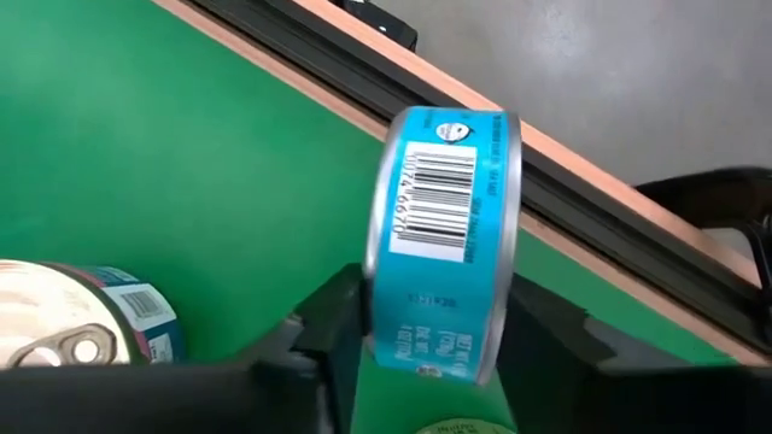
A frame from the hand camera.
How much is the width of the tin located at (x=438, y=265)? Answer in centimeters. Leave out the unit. 3.5
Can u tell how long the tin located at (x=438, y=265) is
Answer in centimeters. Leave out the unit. 7.2
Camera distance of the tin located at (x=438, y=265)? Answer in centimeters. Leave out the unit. 9.2
